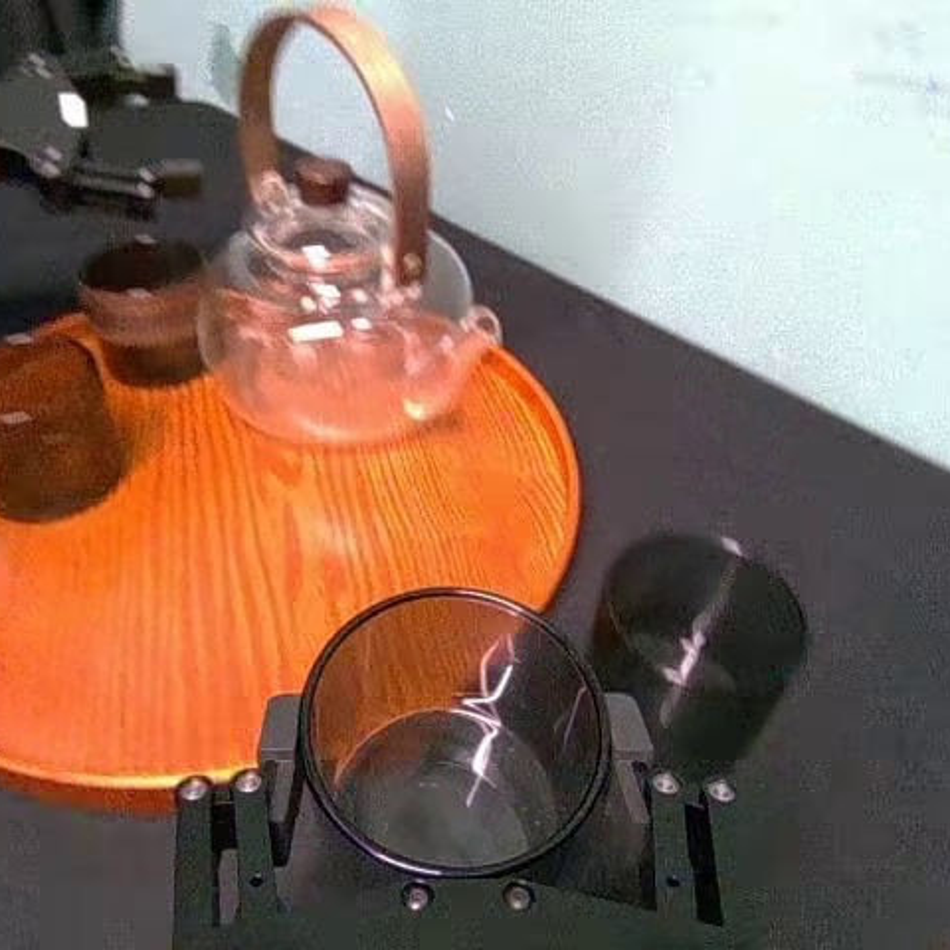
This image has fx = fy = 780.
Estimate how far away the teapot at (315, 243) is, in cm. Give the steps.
Real size ≈ 18.8 cm
Opposite edges: (245, 56), (388, 438)
Apparent size = √((388 − 245)² + (438 − 56)²) = 408 px
Depth = focal length × real size / apparent size = 780 × 18.8 / 408 = 35.9 cm
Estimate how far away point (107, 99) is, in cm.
42.4
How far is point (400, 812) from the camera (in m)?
0.193
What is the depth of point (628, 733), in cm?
16.8
